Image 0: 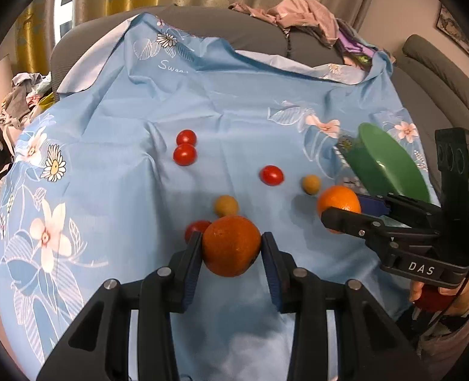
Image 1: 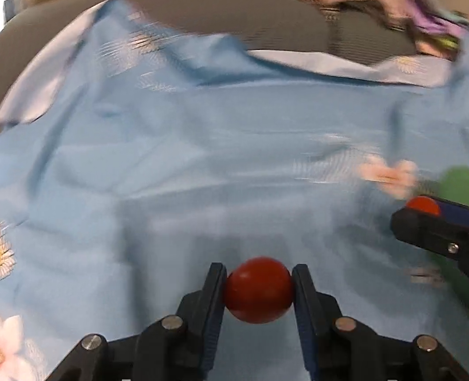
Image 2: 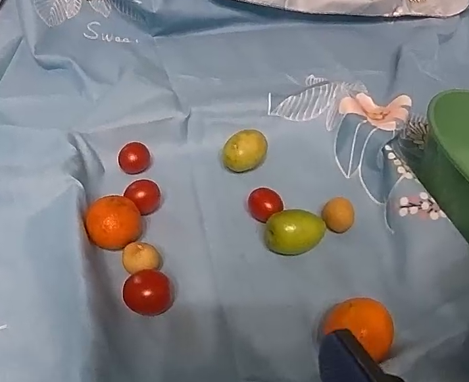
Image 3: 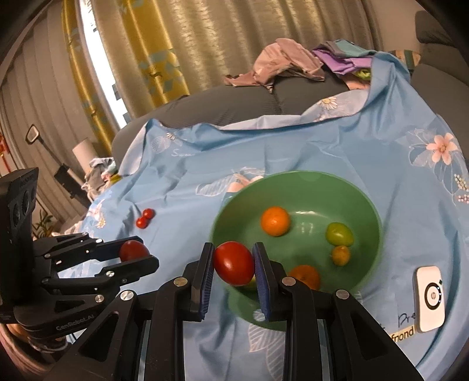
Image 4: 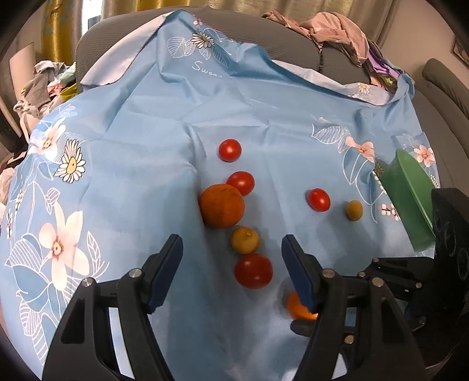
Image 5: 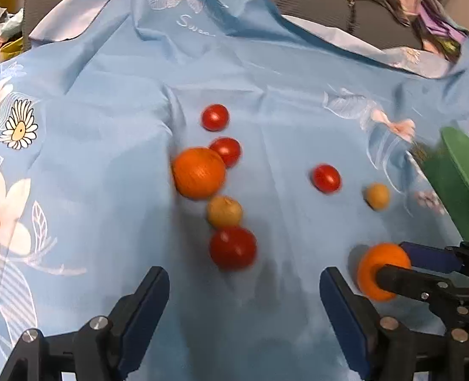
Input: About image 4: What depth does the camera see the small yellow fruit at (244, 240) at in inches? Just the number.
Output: 5.7
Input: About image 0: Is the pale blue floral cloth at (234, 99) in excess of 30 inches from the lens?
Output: No.
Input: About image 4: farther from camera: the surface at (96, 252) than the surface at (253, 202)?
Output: No.
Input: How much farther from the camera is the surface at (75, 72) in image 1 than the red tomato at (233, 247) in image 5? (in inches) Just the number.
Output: 9.1
